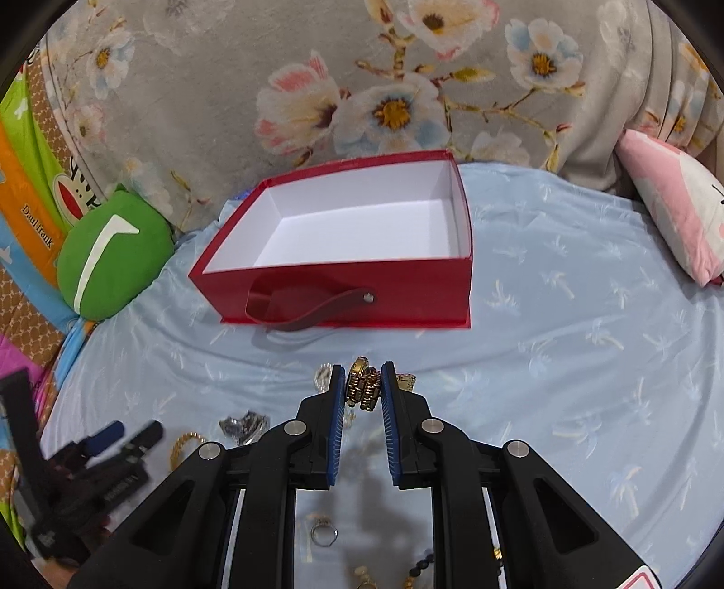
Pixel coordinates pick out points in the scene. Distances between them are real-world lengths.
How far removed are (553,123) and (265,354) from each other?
628 millimetres

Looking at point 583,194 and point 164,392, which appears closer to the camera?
point 164,392

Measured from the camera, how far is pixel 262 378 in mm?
275

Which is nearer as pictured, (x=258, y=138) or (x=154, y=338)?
(x=154, y=338)

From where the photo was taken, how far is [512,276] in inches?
12.23

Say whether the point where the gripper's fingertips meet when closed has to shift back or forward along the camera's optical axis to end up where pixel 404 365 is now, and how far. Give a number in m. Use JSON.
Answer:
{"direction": "forward", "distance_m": 0.123}

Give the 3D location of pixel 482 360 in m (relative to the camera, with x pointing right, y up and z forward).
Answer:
(0.109, -0.051, 0.239)

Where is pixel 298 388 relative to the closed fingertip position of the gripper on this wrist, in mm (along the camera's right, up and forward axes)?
(-64, -44, 130)

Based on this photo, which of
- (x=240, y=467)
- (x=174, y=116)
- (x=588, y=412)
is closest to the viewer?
(x=240, y=467)

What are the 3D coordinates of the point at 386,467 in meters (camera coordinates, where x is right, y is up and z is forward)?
(0.018, -0.125, 0.190)

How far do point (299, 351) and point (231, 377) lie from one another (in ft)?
0.280

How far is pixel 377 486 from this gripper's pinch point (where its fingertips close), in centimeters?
11.3

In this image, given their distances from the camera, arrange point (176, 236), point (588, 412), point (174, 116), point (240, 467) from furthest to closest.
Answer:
point (176, 236), point (174, 116), point (588, 412), point (240, 467)

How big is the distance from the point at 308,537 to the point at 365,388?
0.491 ft

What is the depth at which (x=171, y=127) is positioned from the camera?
1.253 feet

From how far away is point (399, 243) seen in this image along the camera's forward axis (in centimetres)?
38.7

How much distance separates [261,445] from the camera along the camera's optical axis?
0.208ft

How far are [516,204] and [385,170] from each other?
22.0 cm

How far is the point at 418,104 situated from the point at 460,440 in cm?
51.4

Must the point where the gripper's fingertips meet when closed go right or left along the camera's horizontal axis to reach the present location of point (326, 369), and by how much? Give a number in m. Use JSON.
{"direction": "left", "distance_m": 0.037}

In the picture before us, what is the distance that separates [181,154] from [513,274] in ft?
2.121

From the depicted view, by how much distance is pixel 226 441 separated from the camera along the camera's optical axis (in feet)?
0.743

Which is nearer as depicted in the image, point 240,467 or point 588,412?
point 240,467

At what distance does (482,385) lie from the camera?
0.222m

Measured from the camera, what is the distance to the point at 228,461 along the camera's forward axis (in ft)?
0.197

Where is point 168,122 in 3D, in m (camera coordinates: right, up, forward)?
(-0.391, 0.366, 0.370)

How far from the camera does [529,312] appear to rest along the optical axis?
266mm
